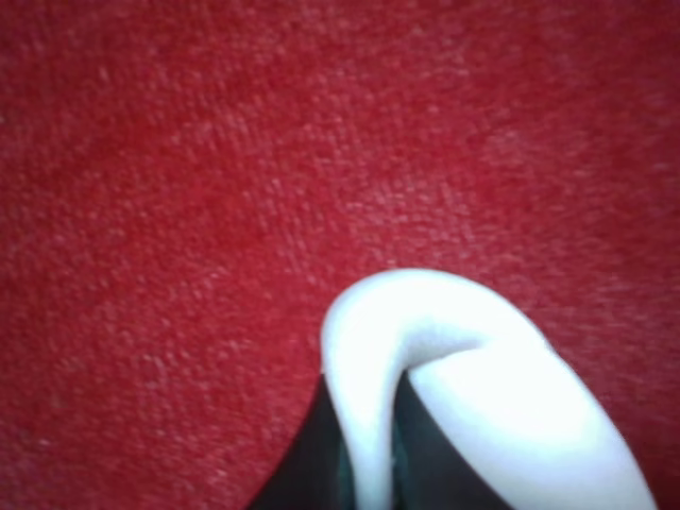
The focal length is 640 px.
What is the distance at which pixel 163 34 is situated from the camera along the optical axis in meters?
0.12

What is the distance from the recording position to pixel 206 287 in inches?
5.00

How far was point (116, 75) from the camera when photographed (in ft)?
0.41

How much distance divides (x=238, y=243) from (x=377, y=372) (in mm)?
38

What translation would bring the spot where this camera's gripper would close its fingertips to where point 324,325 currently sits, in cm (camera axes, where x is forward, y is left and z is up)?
(0.7, 0.7, 1.8)

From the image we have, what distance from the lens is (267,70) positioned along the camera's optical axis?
125 mm

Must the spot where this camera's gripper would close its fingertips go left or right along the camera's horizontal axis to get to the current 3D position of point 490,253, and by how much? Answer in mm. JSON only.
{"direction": "right", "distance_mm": 25}

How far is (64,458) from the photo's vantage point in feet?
0.42

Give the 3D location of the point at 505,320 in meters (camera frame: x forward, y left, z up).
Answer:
(0.124, -0.032, -0.012)

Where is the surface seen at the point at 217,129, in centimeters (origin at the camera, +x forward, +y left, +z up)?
(12.6, 2.4, 2.6)

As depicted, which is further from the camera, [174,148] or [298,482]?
[174,148]

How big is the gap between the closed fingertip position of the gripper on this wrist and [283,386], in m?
0.02

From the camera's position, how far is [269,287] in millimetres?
127

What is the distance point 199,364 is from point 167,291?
0.02m

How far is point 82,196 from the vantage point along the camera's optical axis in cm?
12.6

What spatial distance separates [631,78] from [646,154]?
15mm

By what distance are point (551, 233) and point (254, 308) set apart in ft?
0.20

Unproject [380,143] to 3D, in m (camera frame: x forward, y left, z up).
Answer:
(0.126, -0.008, 0.023)

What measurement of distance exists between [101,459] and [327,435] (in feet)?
0.19

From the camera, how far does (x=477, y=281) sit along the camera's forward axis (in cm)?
12.7

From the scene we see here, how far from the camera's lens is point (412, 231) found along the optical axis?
4.96 inches

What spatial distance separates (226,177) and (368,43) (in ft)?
0.12

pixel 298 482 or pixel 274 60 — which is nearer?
pixel 298 482

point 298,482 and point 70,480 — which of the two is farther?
point 70,480
